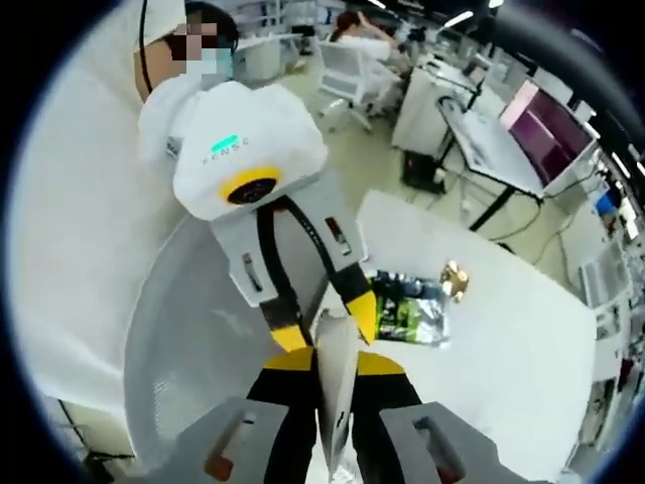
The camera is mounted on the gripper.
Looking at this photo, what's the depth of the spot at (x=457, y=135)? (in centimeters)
About 38.7 cm.

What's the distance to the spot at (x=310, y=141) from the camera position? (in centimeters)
About 7.2 cm.

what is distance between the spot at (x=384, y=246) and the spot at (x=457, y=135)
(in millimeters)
About 329 mm.

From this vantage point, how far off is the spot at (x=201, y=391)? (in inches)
About 8.7 in.

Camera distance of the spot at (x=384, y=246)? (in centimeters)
About 37.3 cm.

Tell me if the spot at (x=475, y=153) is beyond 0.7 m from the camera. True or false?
False.

